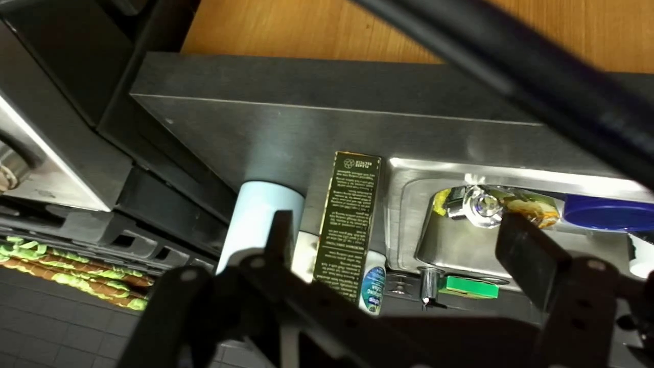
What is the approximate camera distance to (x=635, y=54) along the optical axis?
24.1 centimetres

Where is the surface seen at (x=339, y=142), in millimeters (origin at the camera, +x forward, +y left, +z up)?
(273, -9, 30)

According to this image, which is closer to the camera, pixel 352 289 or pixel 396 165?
pixel 352 289

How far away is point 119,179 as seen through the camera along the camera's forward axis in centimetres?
28.5

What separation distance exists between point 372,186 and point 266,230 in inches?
5.96

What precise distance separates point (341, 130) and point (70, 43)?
180 millimetres

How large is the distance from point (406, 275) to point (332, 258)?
1.611 feet

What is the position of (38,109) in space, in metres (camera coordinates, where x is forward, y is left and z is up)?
(0.221, 0.170, 0.044)

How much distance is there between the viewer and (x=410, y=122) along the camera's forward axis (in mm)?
227

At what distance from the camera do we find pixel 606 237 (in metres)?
0.58

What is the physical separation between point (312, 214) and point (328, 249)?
8.43 inches

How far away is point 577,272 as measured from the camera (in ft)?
0.36

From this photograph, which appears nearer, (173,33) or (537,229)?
(537,229)

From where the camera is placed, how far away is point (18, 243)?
0.62m

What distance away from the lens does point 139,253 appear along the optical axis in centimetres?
35.1

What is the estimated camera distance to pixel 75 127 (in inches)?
9.65

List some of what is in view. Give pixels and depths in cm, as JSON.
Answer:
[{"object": "sink", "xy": [462, 245], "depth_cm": 61.7}, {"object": "dark green box", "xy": [349, 225], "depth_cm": 26.3}]

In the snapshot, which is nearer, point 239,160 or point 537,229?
point 537,229
